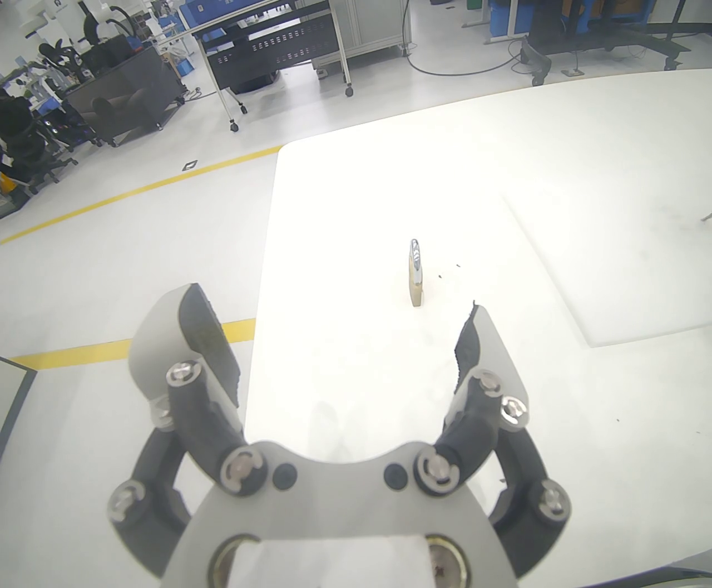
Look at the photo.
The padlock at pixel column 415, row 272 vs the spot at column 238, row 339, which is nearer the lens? the padlock at pixel column 415, row 272
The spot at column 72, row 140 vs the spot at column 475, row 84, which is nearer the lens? the spot at column 475, row 84
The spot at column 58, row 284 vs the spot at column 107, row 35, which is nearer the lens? the spot at column 58, row 284
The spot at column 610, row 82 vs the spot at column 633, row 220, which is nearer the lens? the spot at column 633, row 220
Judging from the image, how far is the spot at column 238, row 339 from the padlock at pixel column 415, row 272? around 111 cm
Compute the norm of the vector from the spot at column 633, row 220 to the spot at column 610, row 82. around 35 cm
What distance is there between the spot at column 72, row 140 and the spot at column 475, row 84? around 519 cm
